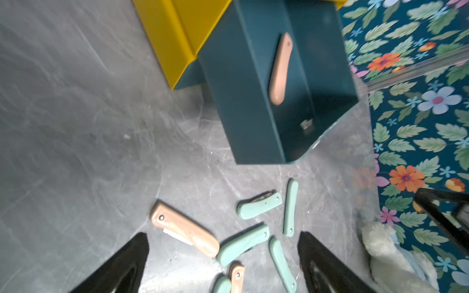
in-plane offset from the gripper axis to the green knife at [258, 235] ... right 4.8 cm, down 14.1 cm
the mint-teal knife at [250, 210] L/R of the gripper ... right
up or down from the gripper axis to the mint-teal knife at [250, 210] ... down
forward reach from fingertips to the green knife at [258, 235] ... 10.7 cm
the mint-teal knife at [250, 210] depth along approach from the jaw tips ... 12.2 cm
